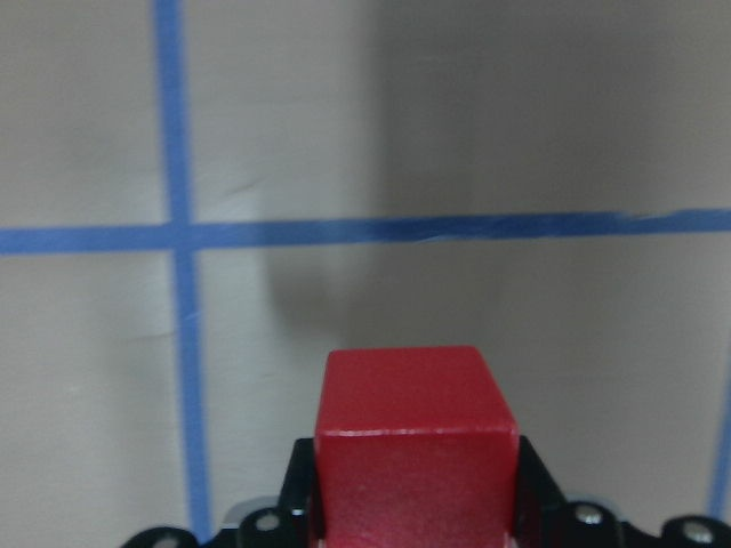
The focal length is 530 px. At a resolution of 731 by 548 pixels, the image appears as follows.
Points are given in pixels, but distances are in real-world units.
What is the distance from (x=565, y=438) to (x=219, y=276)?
17.3 cm

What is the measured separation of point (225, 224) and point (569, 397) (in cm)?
17.1

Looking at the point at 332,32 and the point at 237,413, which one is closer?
the point at 332,32

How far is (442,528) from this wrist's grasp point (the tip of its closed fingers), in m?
0.03

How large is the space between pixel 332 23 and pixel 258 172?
63mm

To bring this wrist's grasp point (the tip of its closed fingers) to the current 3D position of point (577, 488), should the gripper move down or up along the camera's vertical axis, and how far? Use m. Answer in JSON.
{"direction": "down", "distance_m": 0.044}

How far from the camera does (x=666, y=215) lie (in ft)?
0.75

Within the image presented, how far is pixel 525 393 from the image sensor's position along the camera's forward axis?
9.47 inches

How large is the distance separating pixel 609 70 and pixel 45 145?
0.22 meters

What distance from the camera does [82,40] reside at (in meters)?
0.20

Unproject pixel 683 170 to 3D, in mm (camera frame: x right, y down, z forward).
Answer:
(134, -45, 224)

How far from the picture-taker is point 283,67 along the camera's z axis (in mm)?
202

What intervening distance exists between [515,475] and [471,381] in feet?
0.09

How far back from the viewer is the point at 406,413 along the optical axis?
0.13 metres

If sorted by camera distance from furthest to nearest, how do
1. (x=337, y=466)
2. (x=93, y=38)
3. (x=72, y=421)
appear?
(x=72, y=421), (x=93, y=38), (x=337, y=466)

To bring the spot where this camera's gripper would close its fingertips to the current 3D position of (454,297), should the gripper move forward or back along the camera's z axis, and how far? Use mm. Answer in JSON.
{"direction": "forward", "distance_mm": 68}

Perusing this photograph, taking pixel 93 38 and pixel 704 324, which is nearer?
pixel 93 38

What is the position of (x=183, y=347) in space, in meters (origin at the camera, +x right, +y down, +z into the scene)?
(-0.078, 0.030, 0.223)

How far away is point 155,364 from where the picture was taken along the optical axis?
22.3 cm

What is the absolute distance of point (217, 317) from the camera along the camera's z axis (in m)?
0.22

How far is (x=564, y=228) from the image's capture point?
0.23 metres

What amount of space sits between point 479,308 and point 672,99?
0.12 metres

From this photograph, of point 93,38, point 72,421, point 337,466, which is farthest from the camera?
point 72,421

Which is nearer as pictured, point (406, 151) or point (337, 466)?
point (337, 466)

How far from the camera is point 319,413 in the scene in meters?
0.13

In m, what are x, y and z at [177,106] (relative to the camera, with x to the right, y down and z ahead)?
(-0.073, -0.065, 0.202)

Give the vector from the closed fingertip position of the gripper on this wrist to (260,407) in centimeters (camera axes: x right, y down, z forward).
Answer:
(-5.9, 0.0, 7.1)
